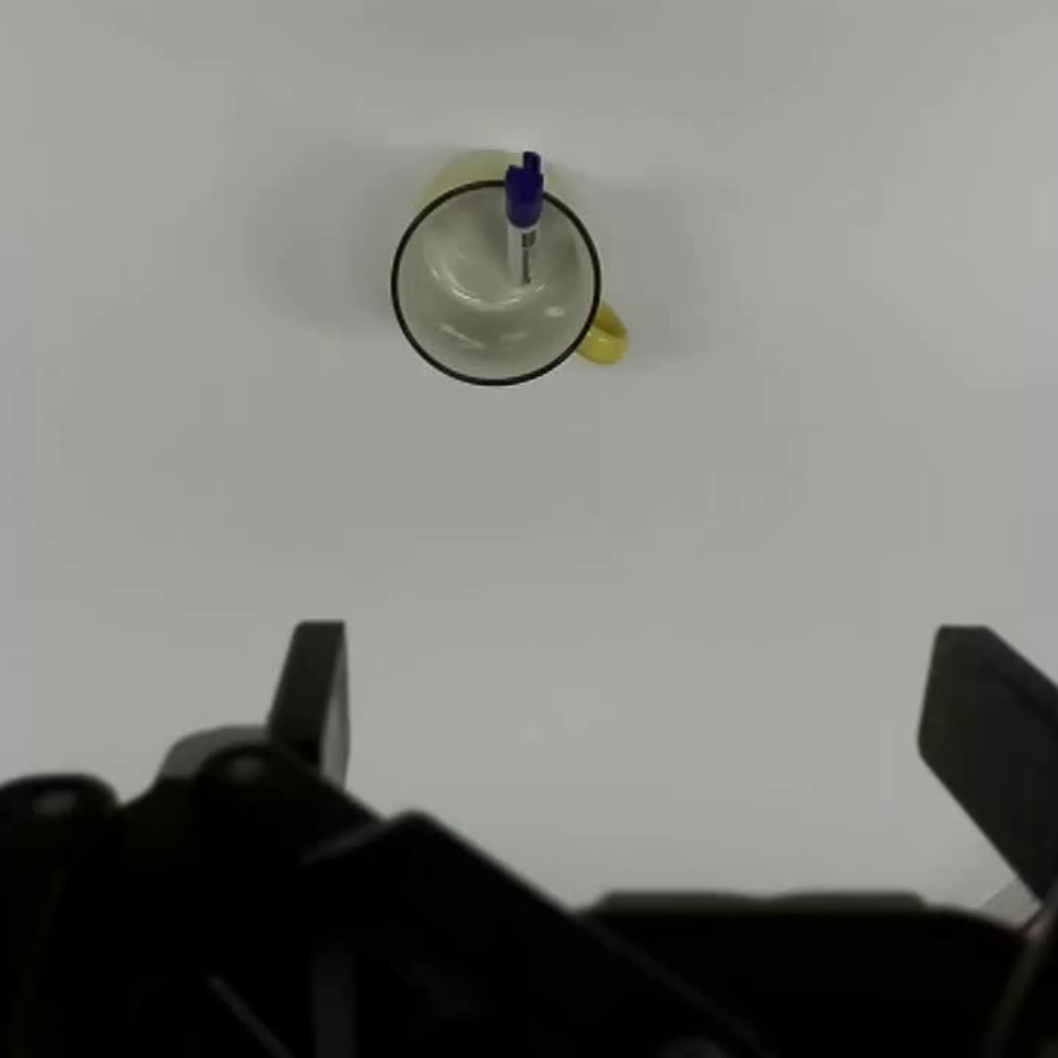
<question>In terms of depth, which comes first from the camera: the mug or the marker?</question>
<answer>The marker sits closer.</answer>
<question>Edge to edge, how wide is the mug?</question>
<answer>0.099 m, roughly.</answer>
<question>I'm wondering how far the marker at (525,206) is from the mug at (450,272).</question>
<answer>0.107 m</answer>
